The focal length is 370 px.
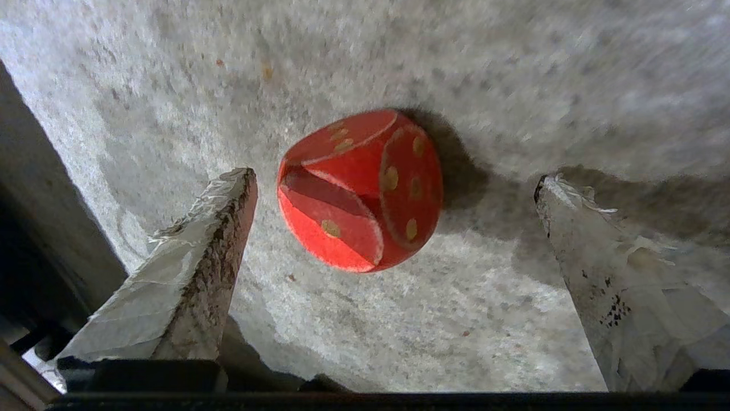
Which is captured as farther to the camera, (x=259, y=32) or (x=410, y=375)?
(x=410, y=375)

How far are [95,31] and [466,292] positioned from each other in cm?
26.6

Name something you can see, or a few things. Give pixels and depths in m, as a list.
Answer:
- red die (360, 190): 0.110 m

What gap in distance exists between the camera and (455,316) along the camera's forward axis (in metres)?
0.204

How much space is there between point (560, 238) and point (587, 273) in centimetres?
1.8

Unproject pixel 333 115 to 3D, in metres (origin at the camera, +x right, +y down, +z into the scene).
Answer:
(-0.015, -0.043, 0.168)

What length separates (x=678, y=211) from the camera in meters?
0.119

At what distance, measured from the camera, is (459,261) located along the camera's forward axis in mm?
180

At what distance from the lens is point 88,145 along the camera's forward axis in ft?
1.063

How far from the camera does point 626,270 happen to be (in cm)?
8.1

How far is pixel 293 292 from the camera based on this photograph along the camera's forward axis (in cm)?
28.4

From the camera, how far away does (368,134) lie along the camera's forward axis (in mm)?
122

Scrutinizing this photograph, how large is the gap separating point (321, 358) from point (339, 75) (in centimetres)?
25.9

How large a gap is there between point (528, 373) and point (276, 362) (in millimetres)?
278

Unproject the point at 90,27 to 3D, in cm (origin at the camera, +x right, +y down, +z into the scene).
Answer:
(-16.7, -11.2, 22.3)

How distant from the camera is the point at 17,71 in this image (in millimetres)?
306

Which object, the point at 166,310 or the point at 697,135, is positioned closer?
the point at 166,310

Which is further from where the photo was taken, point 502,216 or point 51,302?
point 51,302
